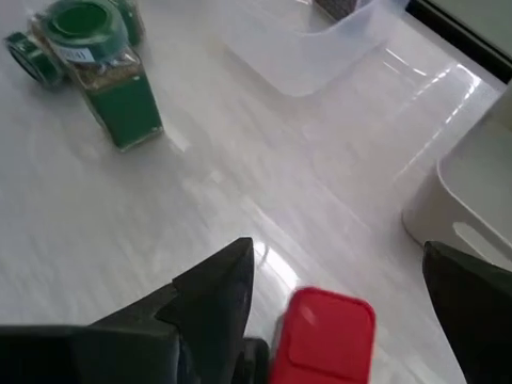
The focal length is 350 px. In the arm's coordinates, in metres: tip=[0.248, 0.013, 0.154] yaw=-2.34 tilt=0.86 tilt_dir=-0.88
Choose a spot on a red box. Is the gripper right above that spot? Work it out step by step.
Red box: pixel (325, 333)
Spot straight below the gripper: (307, 301)
Offset right in the picture ≈ 0.008 m
Offset up in the picture ≈ -0.016 m
Picture right, in the arm's axes = (cos(yaw), sin(yaw)) = (cos(-2.34), sin(-2.34)) = (-0.696, -0.718)
Picture up, in the arm's axes = (-sin(yaw), cos(yaw)) = (0.718, -0.696)
Move = offset right × picture right + offset up × picture up = 0.008 × (-0.696, -0.718) + (-0.016) × (0.718, -0.696) = (-0.017, 0.005) m
New position = tip + move = (0.248, 0.013) + (-0.017, 0.005) = (0.231, 0.018) m
Distance to move = √((-0.017)² + 0.005²) = 0.018 m
Lined up (within 0.02 m)? 0.018 < 0.02, so yes
